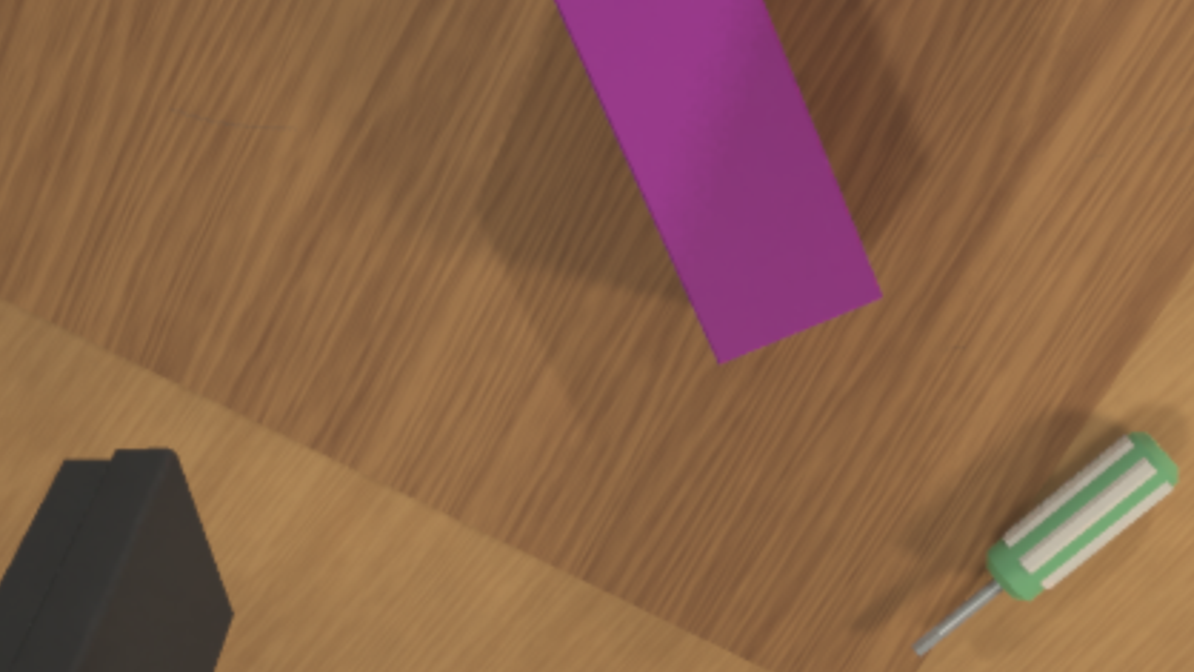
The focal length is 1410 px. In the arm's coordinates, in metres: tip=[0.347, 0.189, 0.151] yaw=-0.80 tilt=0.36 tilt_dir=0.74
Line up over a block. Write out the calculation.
Block: at (718, 135)
Where the gripper would land: (718, 125)
Gap right in the image ≈ 0.000 m
Gap up in the image ≈ -0.003 m
Image right, in the arm's axes = (cos(yaw), sin(yaw)) = (cos(-0.80), sin(-0.80)) = (0.697, -0.717)
Image up, in the arm's axes = (-sin(yaw), cos(yaw)) = (0.717, 0.697)
Move = gap right × image right + gap up × image up = 0.000 × (0.697, -0.717) + (-0.003) × (0.717, 0.697) = (-0.002, -0.002) m
New position = tip + move = (0.347, 0.189) + (-0.002, -0.002) = (0.345, 0.187) m
Distance to move = √((-0.002)² + (-0.002)²) = 0.003 m
Lined up before moving (within 0.02 m)? 0.003 < 0.02, so yes
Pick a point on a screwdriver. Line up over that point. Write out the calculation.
Screwdriver: at (1069, 527)
Where the gripper would land: (718, 125)
Gap right in the image ≈ 0.102 m
Gap up in the image ≈ -0.127 m
Image right, in the arm's axes = (cos(yaw), sin(yaw)) = (cos(-0.80), sin(-0.80)) = (0.697, -0.717)
Image up, in the arm's axes = (-sin(yaw), cos(yaw)) = (0.717, 0.697)
Move = gap right × image right + gap up × image up = 0.102 × (0.697, -0.717) + (-0.127) × (0.717, 0.697) = (-0.020, -0.162) m
New position = tip + move = (0.347, 0.189) + (-0.020, -0.162) = (0.327, 0.027) m
Distance to move = √((-0.020)² + (-0.162)²) = 0.163 m
Lined up before moving (within 0.02 m)? 0.163 ≥ 0.02, so no
